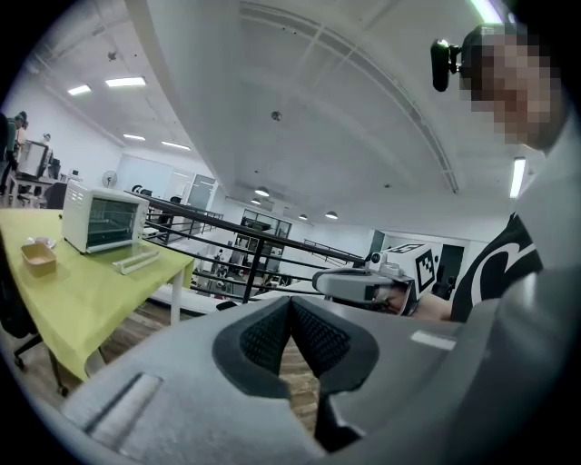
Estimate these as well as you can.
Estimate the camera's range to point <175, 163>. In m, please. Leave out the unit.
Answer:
4.08
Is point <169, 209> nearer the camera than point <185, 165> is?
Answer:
Yes.
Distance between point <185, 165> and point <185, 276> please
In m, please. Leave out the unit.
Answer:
5.63
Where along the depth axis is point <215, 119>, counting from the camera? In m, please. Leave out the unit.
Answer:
1.75
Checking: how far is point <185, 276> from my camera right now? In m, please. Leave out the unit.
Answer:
0.76
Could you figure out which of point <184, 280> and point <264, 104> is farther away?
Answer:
point <264, 104>
